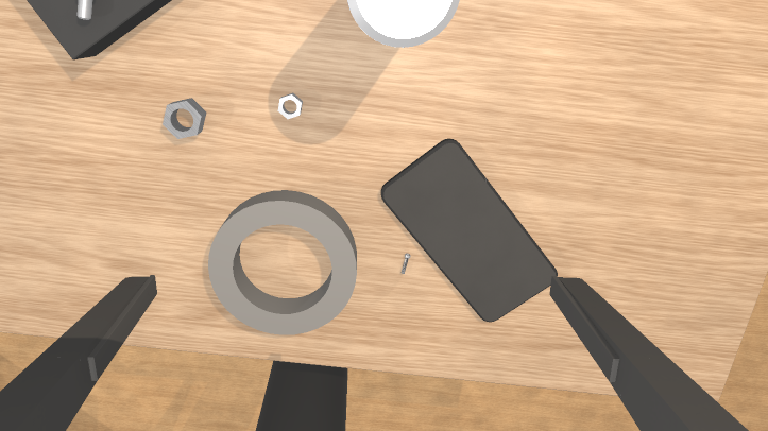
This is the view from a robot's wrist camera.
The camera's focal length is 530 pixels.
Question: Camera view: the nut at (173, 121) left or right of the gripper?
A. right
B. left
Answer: B

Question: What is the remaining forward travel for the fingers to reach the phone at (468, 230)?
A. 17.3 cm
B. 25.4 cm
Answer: B

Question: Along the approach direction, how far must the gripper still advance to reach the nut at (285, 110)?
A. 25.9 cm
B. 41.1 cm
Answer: A

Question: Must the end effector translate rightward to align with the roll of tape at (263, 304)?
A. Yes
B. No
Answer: B

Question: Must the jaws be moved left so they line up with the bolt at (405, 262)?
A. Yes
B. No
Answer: B

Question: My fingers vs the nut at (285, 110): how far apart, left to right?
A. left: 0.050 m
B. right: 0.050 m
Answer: A

